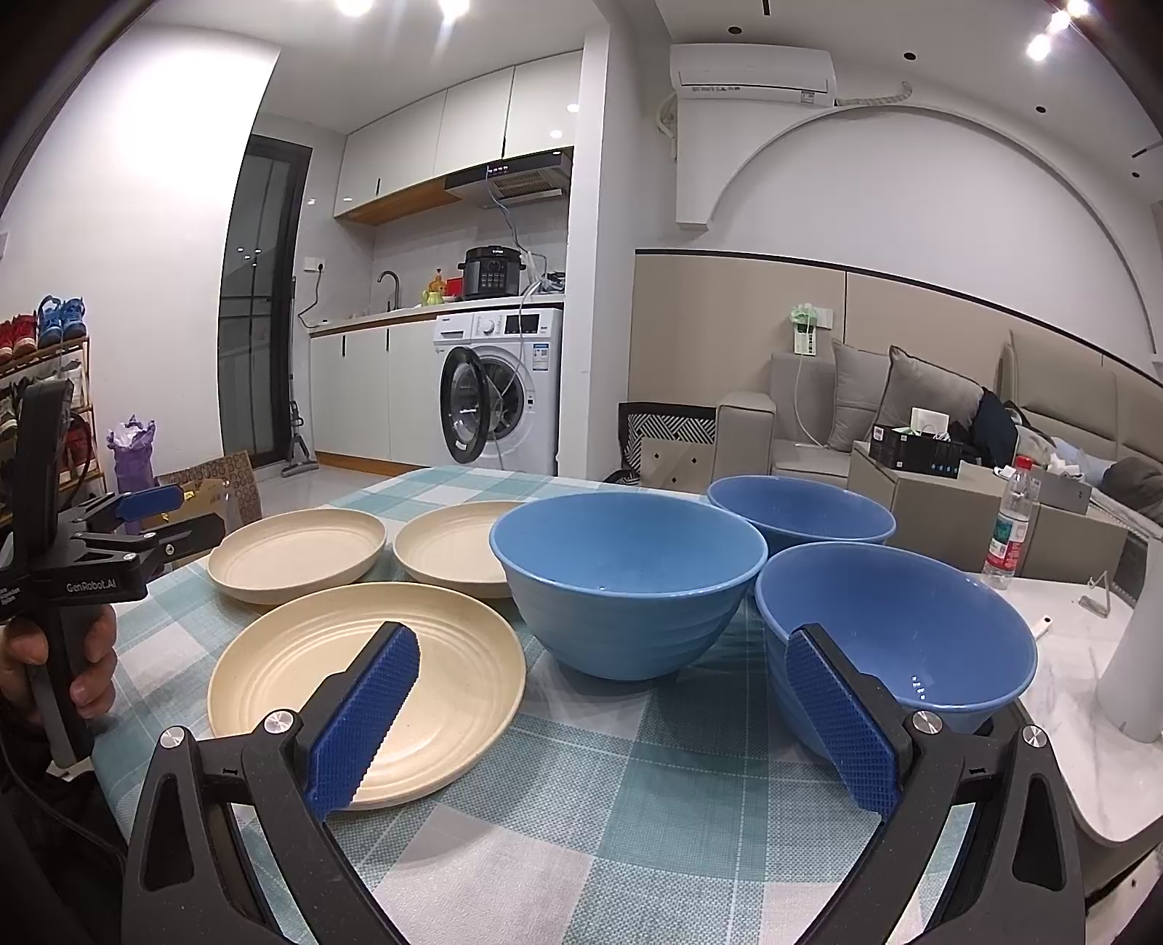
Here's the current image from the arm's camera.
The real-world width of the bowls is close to 12.3 centimetres.
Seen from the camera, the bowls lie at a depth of 33.4 centimetres.
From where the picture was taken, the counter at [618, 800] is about 17.6 centimetres away.
